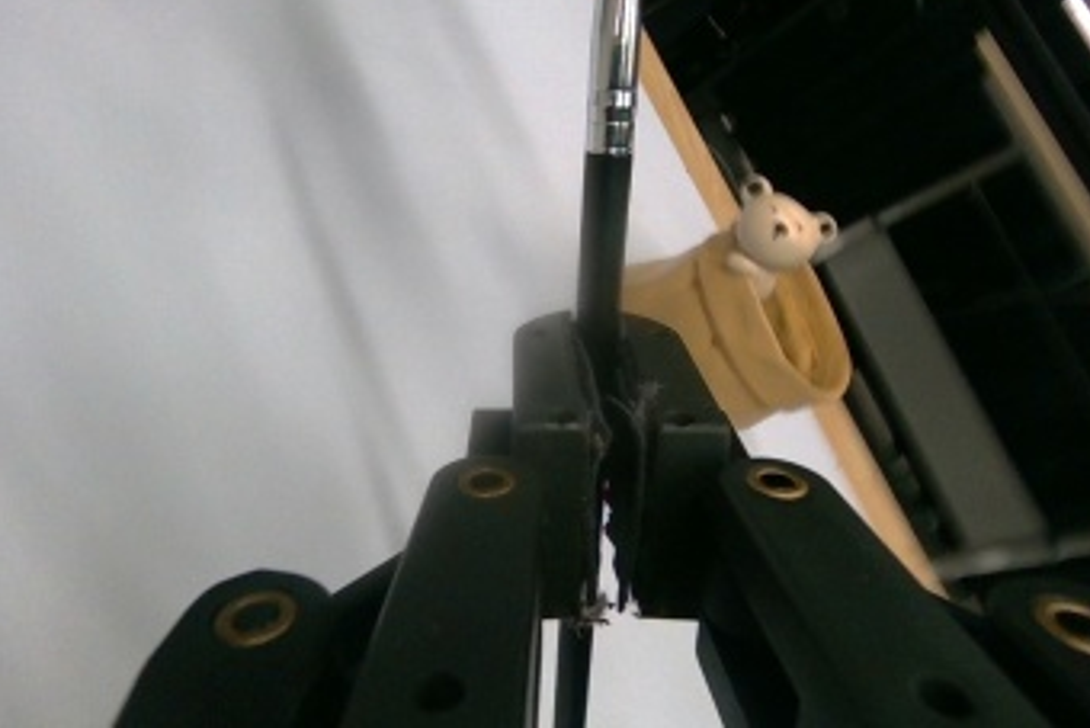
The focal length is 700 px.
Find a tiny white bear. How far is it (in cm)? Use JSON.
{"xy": [783, 232], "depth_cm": 23.4}
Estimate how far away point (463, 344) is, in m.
0.252
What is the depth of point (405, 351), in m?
0.234
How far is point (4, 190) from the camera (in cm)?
17.1
